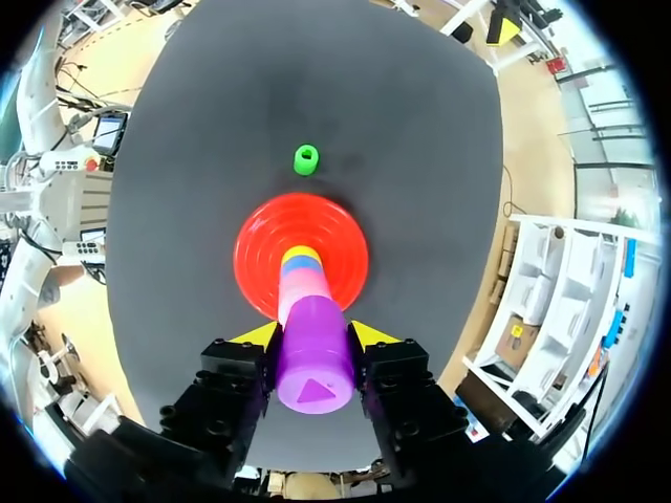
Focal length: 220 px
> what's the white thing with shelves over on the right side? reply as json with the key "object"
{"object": "shelving unit"}
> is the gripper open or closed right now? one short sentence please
it's closed around an object, holding it between its jaws.
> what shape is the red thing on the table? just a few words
round, like a disc
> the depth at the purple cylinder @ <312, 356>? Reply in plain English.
Relative to the camera, the purple cylinder @ <312, 356> sits at a depth of 78 mm.
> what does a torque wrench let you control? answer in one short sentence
it lets you control how tightly a bolt or nut is fastened.
